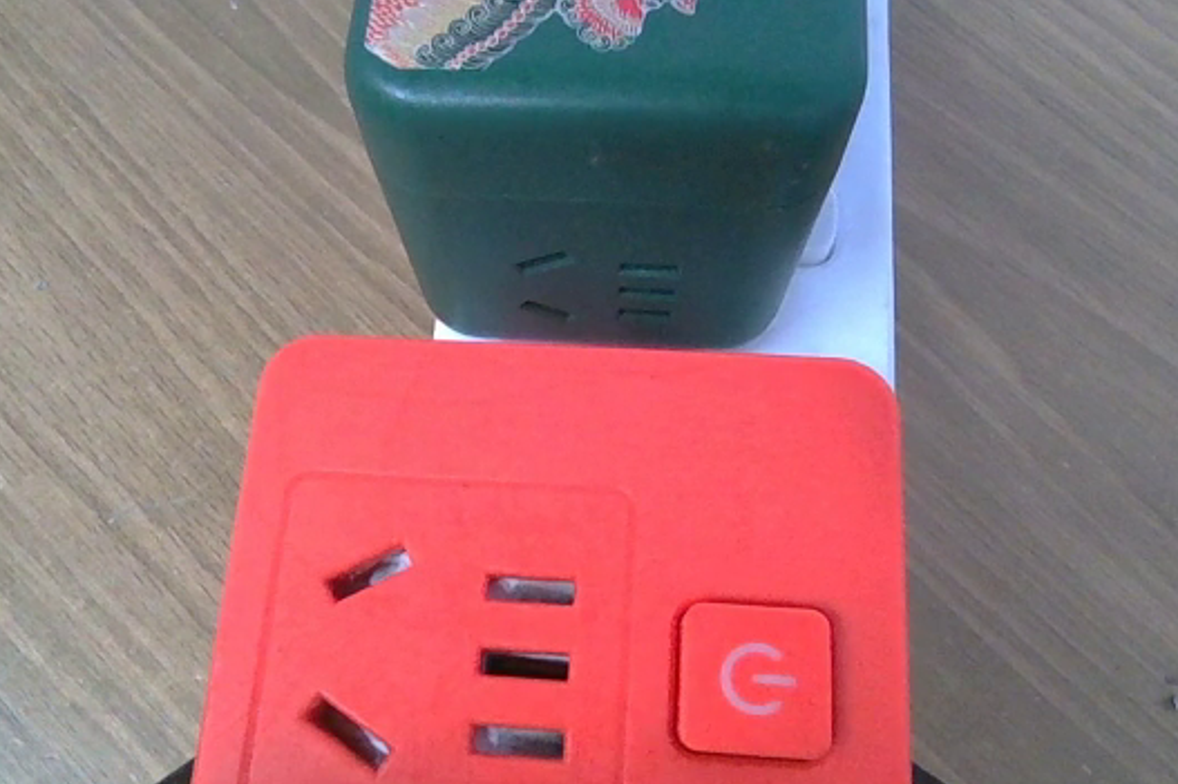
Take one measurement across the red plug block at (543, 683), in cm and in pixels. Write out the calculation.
Physical span ≈ 5.7 cm
Endpoints: (211, 683), (906, 683)
Span in pixels = 906 - 211 = 695 px
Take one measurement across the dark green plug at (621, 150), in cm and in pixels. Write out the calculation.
Physical span ≈ 5.1 cm
Endpoints: (369, 150), (841, 150)
Span in pixels = 841 - 369 = 472 px
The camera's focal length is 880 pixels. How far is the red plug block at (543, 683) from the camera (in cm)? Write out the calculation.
Distance = focal length × physical span / span in pixels = 880 × 5.7 / 695 = 7.2 cm
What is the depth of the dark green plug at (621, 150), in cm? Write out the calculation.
Distance = focal length × physical span / span in pixels = 880 × 5.1 / 472 = 9.5 cm
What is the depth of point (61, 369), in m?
0.177
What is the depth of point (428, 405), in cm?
7.7
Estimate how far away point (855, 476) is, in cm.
7.3
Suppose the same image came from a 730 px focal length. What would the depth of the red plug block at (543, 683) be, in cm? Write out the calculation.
Distance = focal length × physical span / span in pixels = 730 × 5.7 / 695 = 6.0 cm
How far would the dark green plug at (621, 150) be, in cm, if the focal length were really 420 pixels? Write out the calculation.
Distance = focal length × physical span / span in pixels = 420 × 5.1 / 472 = 4.5 cm
